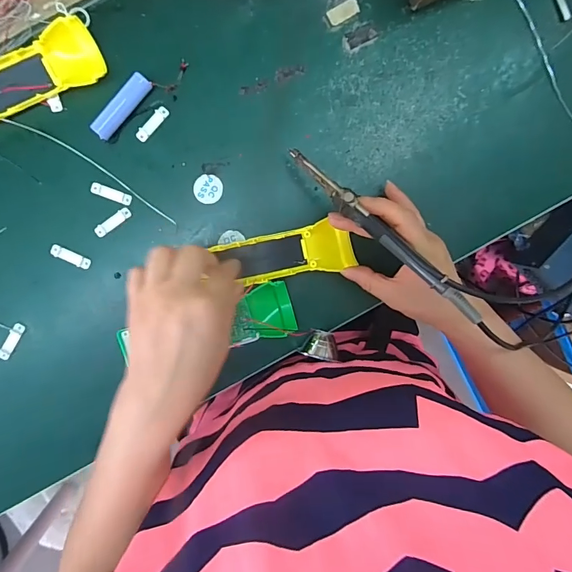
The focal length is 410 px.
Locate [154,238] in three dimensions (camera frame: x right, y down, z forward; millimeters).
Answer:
(-127, -46, 392)

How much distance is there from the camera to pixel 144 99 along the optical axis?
368 mm

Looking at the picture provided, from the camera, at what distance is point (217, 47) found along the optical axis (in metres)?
0.372

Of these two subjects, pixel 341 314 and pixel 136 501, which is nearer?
pixel 136 501

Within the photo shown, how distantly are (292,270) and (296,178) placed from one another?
90 millimetres

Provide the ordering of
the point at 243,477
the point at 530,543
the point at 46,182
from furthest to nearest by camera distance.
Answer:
1. the point at 46,182
2. the point at 243,477
3. the point at 530,543

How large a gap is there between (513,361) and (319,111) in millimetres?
291

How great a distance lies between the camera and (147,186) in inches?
15.13

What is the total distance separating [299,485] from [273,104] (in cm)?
32.1

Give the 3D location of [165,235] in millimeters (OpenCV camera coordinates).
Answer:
(-117, -49, 392)

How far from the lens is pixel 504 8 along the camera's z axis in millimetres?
392

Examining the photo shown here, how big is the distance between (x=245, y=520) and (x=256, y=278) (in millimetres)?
203

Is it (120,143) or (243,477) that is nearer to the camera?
(243,477)

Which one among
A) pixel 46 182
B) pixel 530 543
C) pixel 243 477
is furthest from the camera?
pixel 46 182

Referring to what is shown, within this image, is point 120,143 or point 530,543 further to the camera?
point 120,143

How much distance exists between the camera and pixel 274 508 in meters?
0.246

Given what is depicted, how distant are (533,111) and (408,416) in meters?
0.333

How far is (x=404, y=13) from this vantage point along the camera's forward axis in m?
0.383

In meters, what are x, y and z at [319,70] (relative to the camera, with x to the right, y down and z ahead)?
(0.032, -0.206, 0.384)

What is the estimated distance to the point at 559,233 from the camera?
0.551m

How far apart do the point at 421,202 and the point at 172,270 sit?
0.853 feet

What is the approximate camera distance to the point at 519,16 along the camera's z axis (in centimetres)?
39.3

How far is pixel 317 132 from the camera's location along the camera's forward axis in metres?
0.390
